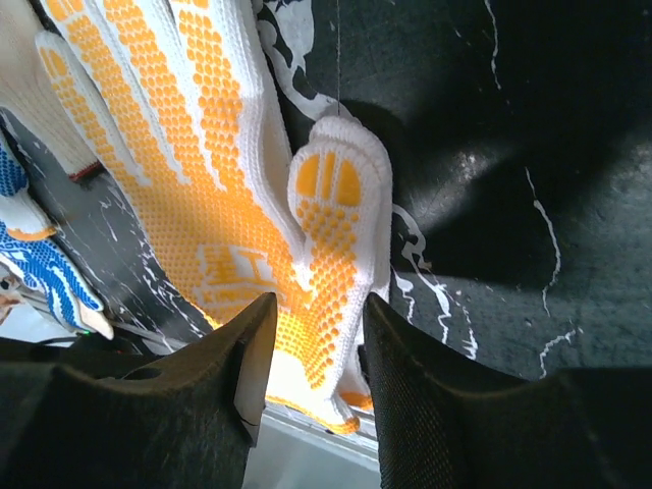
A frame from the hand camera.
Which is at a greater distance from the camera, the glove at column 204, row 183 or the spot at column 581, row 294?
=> glove at column 204, row 183
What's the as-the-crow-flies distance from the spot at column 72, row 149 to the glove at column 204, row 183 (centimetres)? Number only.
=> 9.1
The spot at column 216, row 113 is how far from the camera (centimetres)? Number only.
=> 13.0
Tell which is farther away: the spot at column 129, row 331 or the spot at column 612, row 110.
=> spot at column 129, row 331
